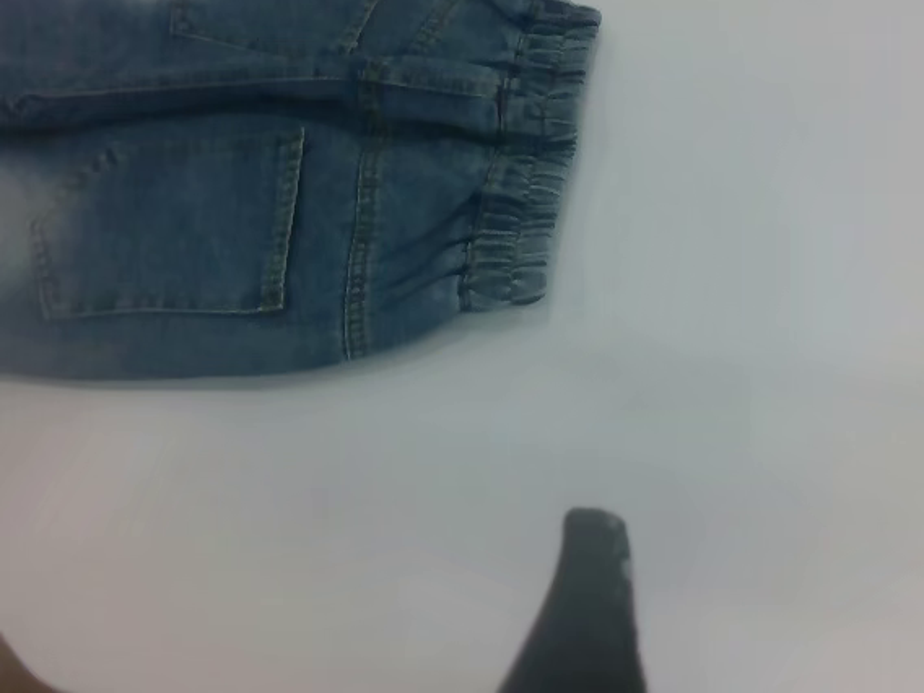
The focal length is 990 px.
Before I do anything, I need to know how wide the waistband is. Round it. ~0.04 m
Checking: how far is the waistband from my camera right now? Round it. ~0.50 m
